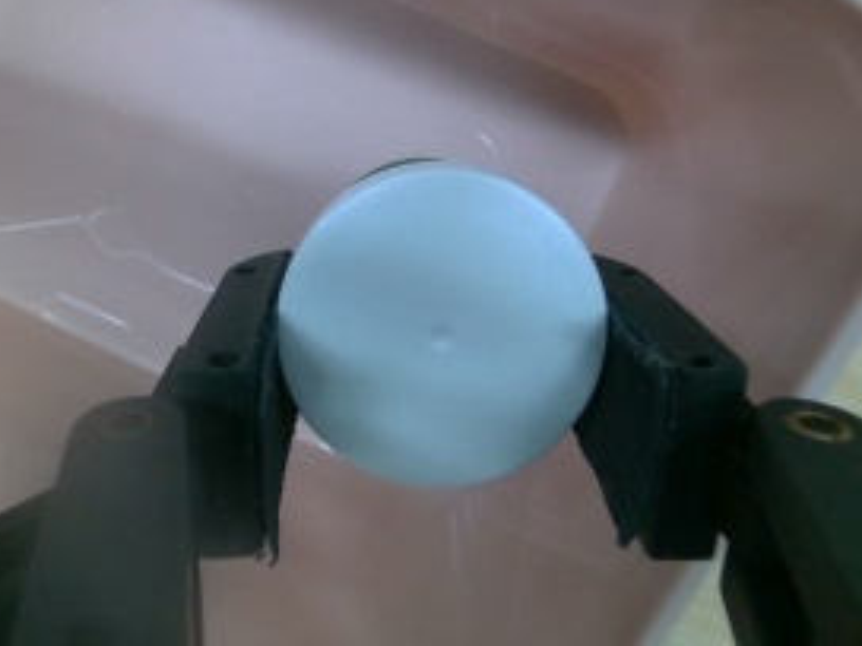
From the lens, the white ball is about 3 in away.
